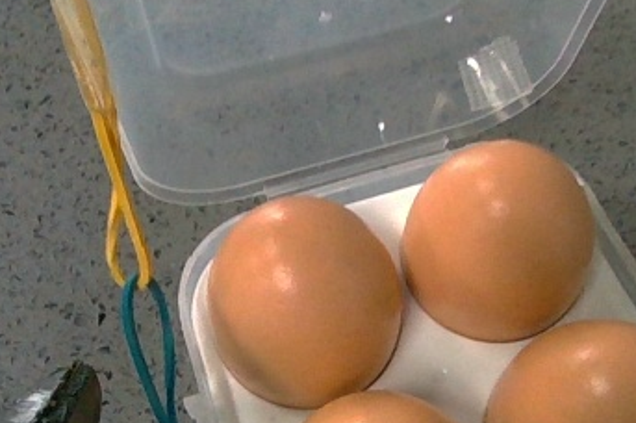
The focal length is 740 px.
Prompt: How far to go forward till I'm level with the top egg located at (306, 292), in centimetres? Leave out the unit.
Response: 4.0

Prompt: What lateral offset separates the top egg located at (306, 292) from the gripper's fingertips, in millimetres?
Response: left by 12

